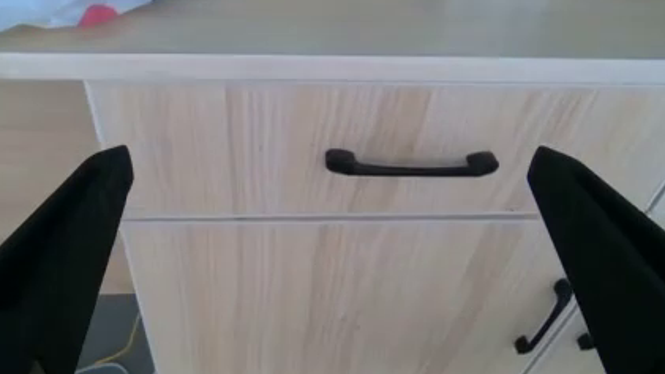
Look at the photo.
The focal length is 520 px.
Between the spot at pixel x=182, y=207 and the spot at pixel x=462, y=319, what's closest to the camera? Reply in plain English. The spot at pixel x=182, y=207 is in front.
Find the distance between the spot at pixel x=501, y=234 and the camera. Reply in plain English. It's roughly 47.7 centimetres from the lens.
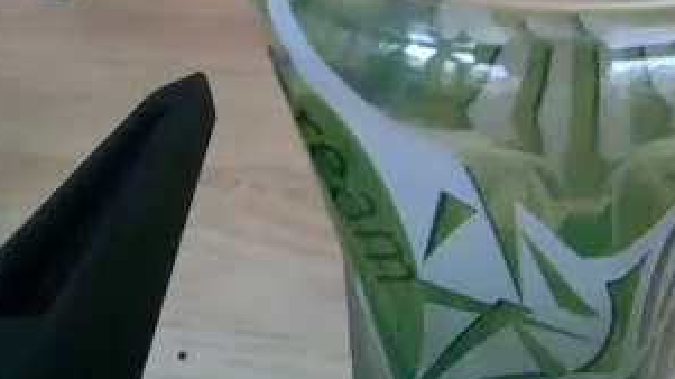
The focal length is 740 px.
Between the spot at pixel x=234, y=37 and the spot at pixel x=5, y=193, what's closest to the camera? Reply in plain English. The spot at pixel x=5, y=193 is in front.
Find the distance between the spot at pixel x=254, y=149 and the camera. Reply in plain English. It's roughly 29.3 centimetres from the lens.
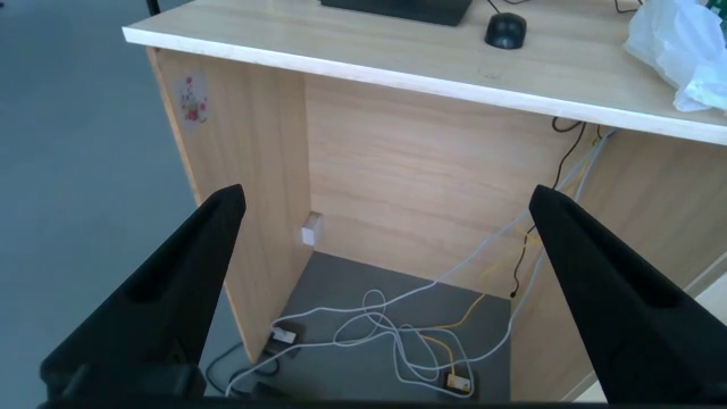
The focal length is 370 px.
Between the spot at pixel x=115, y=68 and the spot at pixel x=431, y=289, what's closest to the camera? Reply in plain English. The spot at pixel x=431, y=289 is in front.
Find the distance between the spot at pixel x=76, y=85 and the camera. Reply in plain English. It's roughly 207.4 centimetres from the lens.
